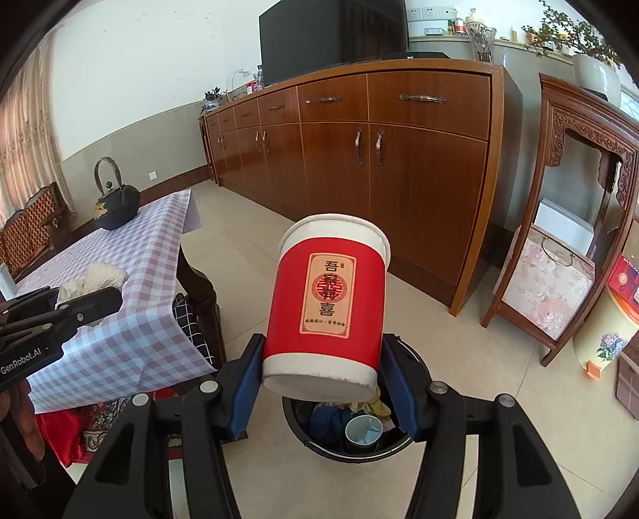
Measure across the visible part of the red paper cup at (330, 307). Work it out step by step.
Real span ≈ 5.0 cm
Edges: (272, 301), (383, 314)
Apparent span = sqrt((383 - 272)^2 + (314 - 301)^2) = 112 px
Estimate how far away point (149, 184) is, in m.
2.08
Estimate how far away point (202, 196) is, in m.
2.02
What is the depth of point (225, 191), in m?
2.00
